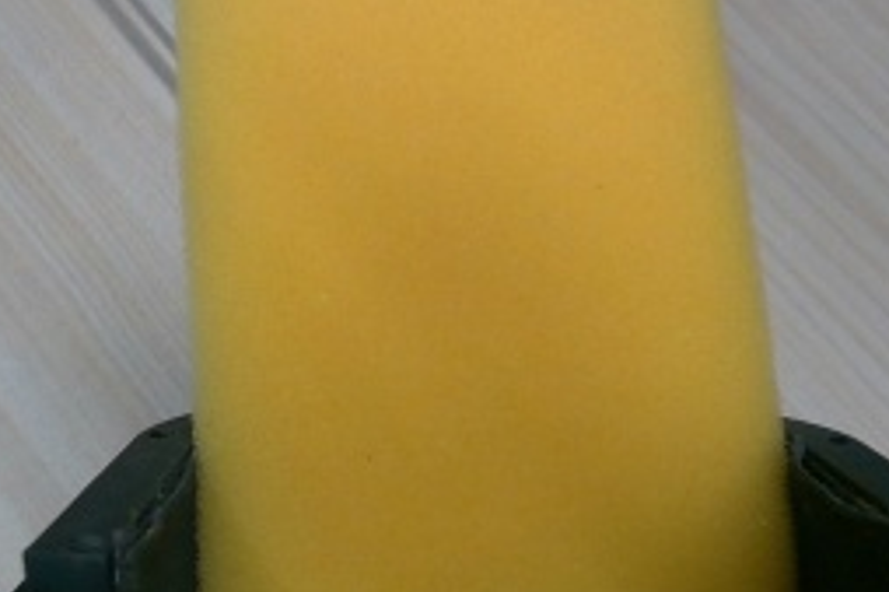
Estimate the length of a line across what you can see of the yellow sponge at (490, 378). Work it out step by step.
Physical size ≈ 6.5 cm
Edge pixels: (197, 399), (766, 360)
Size in pixels = √((766 − 197)² + (399 − 360)²) = 570 px
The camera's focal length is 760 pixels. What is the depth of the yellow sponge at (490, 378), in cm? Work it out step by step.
Depth = focal length × physical size ÷ size in pixels = 760 × 6.5 ÷ 570 = 8.7 cm
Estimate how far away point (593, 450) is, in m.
0.085
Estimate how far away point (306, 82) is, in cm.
8.9
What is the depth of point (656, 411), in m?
0.085
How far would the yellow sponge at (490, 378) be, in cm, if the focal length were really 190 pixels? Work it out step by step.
Depth = focal length × physical size ÷ size in pixels = 190 × 6.5 ÷ 570 = 2.2 cm
